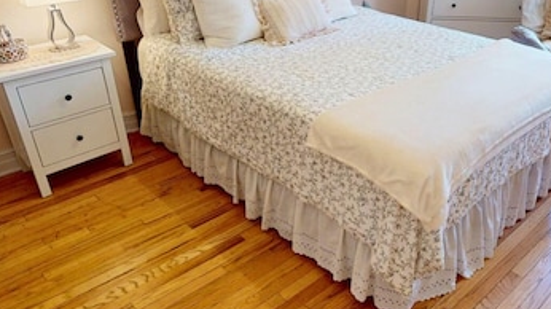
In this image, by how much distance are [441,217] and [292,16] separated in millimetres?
1466

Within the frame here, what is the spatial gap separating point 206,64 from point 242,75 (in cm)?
25

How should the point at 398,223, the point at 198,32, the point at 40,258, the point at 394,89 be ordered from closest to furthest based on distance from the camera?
the point at 398,223, the point at 394,89, the point at 40,258, the point at 198,32

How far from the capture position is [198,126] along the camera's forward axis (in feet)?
7.63

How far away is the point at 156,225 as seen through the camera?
226 centimetres

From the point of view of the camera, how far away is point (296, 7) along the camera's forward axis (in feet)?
8.14

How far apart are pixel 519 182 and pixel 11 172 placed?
2.64m

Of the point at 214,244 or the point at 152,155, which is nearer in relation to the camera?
the point at 214,244

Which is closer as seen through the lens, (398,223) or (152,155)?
(398,223)

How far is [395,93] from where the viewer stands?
1.76m

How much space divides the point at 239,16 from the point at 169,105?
59cm

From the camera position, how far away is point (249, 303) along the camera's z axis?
182 centimetres

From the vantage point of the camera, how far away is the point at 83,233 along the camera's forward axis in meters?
2.24

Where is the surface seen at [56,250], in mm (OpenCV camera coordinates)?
(-947, 420, 2147)

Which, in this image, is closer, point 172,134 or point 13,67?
point 13,67

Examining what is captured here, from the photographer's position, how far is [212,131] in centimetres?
224

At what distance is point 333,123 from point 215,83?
0.72 m

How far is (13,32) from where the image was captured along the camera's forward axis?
249 cm

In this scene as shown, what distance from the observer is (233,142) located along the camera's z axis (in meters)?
2.13

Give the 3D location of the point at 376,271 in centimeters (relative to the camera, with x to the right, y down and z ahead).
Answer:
(36, 41, 161)

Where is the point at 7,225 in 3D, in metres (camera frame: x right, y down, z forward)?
(-1.25, 0.33, 2.32)

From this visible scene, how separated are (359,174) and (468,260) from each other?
2.30 ft

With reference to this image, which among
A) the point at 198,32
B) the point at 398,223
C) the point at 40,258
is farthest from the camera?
the point at 198,32
